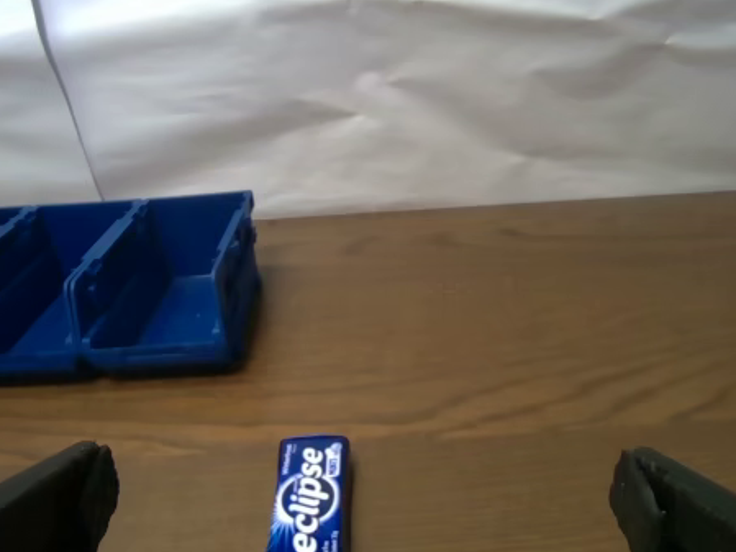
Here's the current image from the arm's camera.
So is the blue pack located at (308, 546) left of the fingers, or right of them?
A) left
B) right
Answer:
A
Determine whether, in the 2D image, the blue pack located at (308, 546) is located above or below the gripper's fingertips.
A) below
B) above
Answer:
A
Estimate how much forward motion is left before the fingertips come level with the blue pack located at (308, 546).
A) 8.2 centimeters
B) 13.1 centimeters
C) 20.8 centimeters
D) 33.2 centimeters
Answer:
A
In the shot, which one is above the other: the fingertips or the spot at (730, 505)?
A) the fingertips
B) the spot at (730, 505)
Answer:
A
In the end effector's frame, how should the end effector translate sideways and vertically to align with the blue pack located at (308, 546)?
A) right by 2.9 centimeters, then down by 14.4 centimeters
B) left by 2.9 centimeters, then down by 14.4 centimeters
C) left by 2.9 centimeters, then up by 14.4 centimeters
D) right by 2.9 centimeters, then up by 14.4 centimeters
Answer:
B
